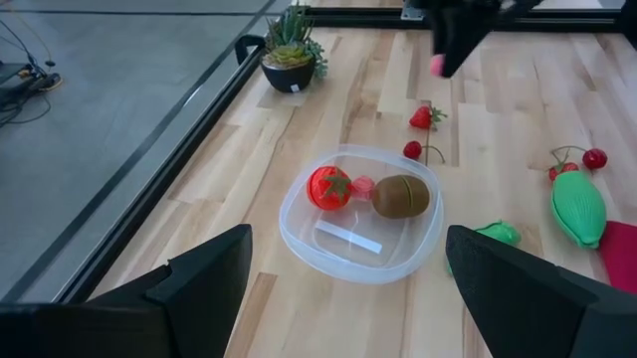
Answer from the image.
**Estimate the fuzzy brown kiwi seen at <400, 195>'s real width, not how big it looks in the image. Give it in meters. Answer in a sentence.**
The breadth of the fuzzy brown kiwi seen at <400, 195> is about 0.066 m.

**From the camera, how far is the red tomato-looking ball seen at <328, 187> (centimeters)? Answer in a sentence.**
The z-distance from the camera to the red tomato-looking ball seen at <328, 187> is 38.1 cm.

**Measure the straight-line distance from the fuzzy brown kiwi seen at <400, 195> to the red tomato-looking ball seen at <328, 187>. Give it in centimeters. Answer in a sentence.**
Measured in 3D, the distance from the fuzzy brown kiwi seen at <400, 195> to the red tomato-looking ball seen at <328, 187> is 8.3 cm.

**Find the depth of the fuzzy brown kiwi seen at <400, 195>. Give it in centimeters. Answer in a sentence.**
The range from the camera to the fuzzy brown kiwi seen at <400, 195> is 36.6 cm.

